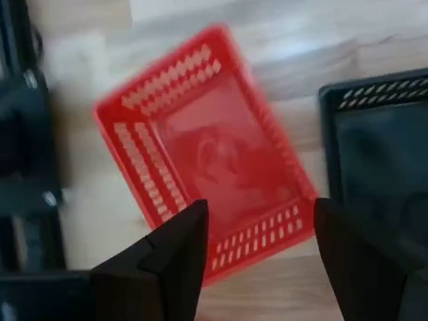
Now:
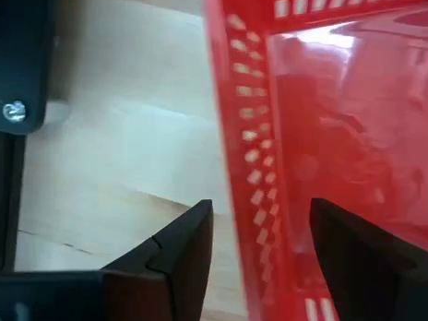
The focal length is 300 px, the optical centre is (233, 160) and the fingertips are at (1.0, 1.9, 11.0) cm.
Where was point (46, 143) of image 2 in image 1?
[70, 213]
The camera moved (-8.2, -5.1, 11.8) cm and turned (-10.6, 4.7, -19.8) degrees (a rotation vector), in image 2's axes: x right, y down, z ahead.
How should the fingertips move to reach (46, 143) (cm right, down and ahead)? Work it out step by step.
Same point in image 1: (70, 213)
Lens distortion: small
With the camera's turn undone = (70, 213) rotated by (10.6, -4.7, 19.8) degrees = (37, 94)
Parallax in y = 94 − 143 = -49 px
Pixels from centre = 94 − 160 = -66 px
Depth = (focal length × move down − pixels from centre × move ahead) ÷ parallax = (300 × (-5.1) − (-66) × 11.8) ÷ (-49) = (-1530 − (-778.8)) ÷ (-49) = -751.2 ÷ (-49) = 15.3 cm
Right of the camera = (x − centre x) × depth ÷ focal length = (46 − 233) × 15.3 ÷ 300 = -9.5 cm
Down from the camera = (y − centre y) × depth ÷ focal length = (143 − 160) × 15.3 ÷ 300 = -0.9 cm
From the fingertips = (right, down, depth) − fingertips = (-9.5, -0.9, 15.3) − (1.0, 1.9, 11.0) = (-10.5, -2.8, 4.3) cm
Would the fingertips close on that exact spot? no
